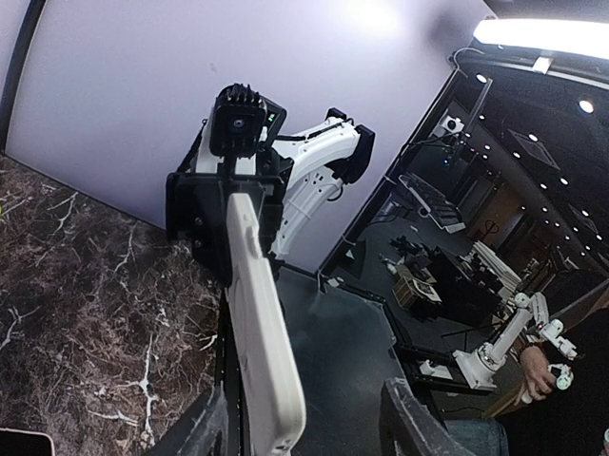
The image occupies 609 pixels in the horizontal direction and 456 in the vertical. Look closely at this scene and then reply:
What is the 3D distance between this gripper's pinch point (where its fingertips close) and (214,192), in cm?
18.0

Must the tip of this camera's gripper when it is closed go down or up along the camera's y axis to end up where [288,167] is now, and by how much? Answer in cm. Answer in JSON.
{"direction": "up", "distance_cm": 13.2}

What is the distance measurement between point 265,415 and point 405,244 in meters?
4.550

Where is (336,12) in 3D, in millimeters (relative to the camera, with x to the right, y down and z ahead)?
(88, -481, 612)

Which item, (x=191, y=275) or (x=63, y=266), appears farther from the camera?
(x=191, y=275)

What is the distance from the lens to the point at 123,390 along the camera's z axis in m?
0.377

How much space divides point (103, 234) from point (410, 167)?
2.469 feet

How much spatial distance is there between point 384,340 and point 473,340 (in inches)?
123.17

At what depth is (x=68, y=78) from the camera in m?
0.596

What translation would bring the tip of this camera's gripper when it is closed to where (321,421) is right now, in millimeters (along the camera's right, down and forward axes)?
(41, 291, 424)

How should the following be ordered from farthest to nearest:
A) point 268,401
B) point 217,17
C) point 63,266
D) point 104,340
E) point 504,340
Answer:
point 504,340, point 217,17, point 63,266, point 104,340, point 268,401

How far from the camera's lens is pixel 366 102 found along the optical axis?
28.47 inches

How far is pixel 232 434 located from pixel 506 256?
4.895 metres

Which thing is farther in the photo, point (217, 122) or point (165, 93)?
point (165, 93)

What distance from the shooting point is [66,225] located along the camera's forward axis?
560 mm

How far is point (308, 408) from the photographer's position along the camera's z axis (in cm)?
52.8

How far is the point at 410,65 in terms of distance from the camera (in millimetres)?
685

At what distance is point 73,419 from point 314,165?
1.592 feet

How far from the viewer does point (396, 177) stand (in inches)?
31.81

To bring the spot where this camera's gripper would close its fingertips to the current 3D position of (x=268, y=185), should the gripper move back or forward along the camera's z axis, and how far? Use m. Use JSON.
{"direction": "forward", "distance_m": 0.182}

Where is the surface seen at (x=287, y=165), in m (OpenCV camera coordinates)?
(-0.011, -0.080, 0.408)

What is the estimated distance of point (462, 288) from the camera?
323.8cm

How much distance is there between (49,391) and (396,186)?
0.843 metres

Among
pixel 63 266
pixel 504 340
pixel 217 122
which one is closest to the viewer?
pixel 217 122

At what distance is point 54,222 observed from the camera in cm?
54.4

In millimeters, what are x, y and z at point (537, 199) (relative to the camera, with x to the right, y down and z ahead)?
(3545, -433, 3901)

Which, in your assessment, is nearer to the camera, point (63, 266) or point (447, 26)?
point (63, 266)
